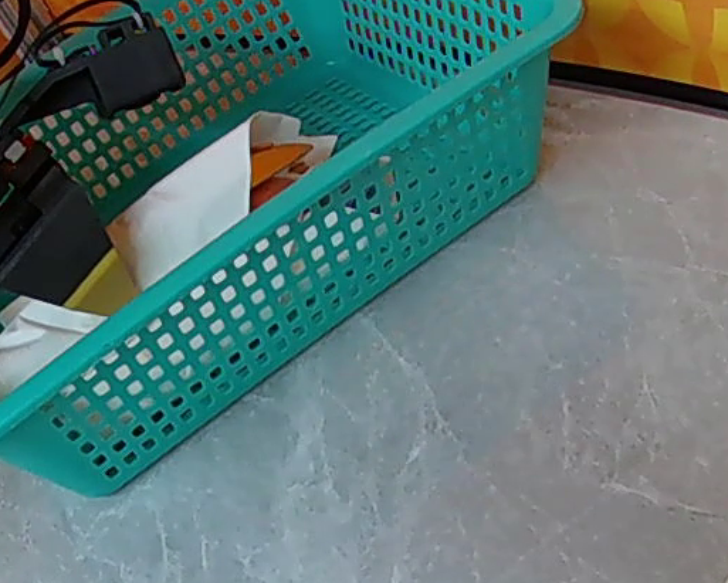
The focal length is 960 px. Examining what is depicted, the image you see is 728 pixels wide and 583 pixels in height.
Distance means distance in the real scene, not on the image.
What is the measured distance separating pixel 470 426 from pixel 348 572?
8.0cm

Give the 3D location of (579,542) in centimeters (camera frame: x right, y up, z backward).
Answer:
(8.4, -9.2, -34.7)

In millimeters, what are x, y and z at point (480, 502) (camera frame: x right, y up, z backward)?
(47, -82, -371)

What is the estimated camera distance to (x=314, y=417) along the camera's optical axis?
425mm

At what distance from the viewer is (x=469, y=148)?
0.426 m

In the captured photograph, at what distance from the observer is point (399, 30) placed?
54.7 cm

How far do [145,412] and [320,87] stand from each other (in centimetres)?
28.5

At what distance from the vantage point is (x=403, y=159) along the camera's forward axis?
399 millimetres

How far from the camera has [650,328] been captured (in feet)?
1.334

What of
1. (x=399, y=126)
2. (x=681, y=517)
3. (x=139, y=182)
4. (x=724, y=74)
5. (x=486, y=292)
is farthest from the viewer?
(x=139, y=182)

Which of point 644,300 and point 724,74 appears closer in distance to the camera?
point 644,300

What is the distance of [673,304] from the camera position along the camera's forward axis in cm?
41.2

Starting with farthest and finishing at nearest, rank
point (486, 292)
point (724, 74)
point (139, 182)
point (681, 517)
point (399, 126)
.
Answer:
1. point (139, 182)
2. point (724, 74)
3. point (486, 292)
4. point (399, 126)
5. point (681, 517)

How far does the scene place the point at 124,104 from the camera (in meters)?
0.438

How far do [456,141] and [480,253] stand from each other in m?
0.068

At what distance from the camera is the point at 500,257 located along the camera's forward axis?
1.508 ft

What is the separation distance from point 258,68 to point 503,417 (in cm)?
31.0

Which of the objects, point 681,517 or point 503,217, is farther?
point 503,217

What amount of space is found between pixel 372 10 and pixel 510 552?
34.4cm

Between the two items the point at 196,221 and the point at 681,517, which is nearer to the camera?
the point at 681,517

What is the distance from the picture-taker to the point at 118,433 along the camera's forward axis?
1.290 ft

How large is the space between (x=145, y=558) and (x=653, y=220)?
0.286m

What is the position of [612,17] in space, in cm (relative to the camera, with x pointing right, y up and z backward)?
(14.7, 16.3, -52.3)
